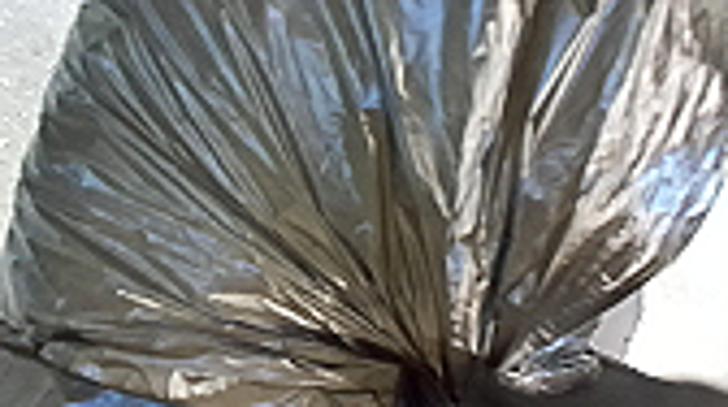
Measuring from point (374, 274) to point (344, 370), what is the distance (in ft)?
0.12

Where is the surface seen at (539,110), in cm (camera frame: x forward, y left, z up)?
(12.4, -5.6, 3.0)

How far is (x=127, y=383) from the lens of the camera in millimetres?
143

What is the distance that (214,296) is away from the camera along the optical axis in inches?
5.49

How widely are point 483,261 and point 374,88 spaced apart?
6.6cm

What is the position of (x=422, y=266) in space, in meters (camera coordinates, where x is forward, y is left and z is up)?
(0.129, -0.019, -0.021)

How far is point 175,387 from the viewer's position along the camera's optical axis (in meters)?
0.14

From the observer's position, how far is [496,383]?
0.13 meters

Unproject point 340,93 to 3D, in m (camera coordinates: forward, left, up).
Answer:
(0.128, 0.008, 0.036)

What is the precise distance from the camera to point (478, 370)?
0.13m

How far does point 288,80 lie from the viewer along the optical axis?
0.428 ft

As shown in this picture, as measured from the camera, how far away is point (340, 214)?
0.13 m

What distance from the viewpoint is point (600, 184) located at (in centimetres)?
12.7

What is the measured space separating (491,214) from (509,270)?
0.064 ft

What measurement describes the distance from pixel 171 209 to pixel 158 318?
0.04 meters

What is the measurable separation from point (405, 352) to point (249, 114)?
98 millimetres

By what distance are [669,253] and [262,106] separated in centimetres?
15.1

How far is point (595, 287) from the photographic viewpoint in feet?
0.44
